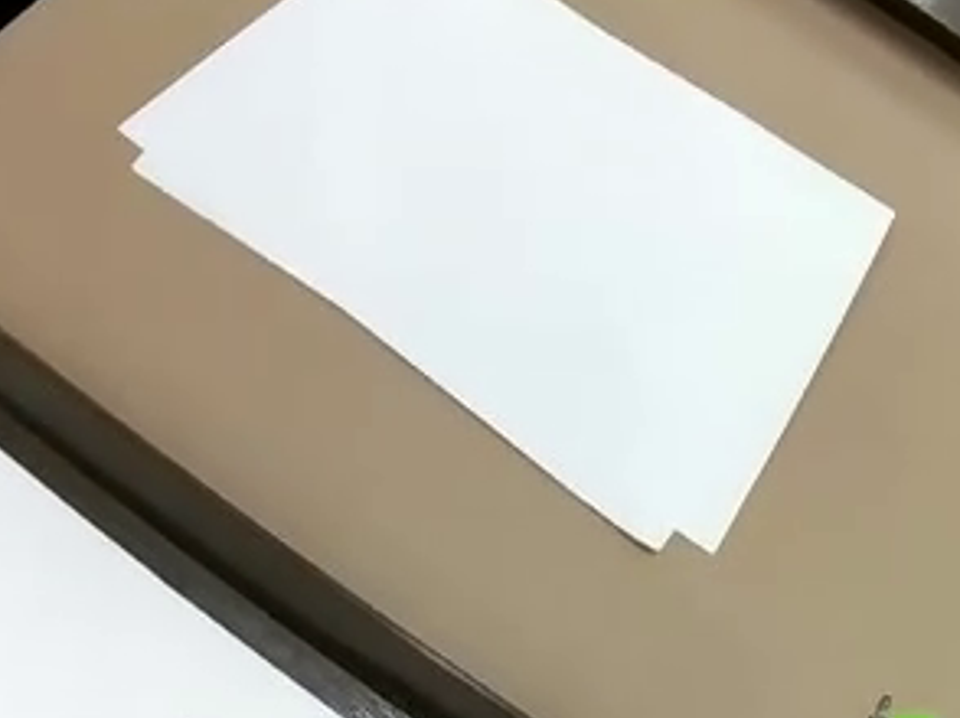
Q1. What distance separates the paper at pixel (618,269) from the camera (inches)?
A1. Roughly 20.3 inches.

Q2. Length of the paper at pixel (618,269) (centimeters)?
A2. About 30.8 centimeters.

